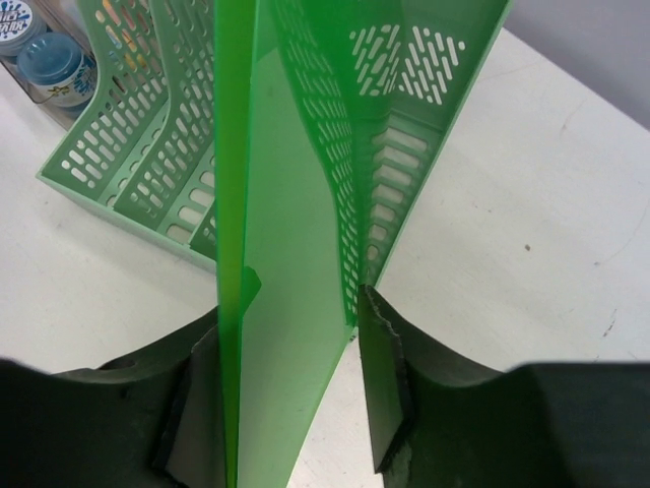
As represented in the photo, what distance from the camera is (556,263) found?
420 mm

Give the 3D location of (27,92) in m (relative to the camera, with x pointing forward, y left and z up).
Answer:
(0.419, 0.317, 0.168)

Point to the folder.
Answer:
(295, 202)

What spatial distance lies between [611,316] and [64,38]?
649 millimetres

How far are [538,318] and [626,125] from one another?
0.872ft

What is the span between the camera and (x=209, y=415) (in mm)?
87

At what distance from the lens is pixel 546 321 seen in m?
0.40

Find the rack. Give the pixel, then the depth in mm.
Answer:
(151, 153), 372 mm

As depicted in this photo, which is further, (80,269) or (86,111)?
(80,269)

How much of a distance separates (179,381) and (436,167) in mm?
430

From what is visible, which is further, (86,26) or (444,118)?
(444,118)

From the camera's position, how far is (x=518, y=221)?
434 mm

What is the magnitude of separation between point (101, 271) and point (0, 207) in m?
0.15

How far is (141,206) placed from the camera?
0.39 meters

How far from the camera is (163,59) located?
0.33m

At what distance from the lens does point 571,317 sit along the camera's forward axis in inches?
15.89

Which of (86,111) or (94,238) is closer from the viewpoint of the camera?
(86,111)

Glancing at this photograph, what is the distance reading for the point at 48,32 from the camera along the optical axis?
0.45 metres

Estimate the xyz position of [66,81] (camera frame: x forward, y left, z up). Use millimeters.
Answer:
(418, 275, 179)
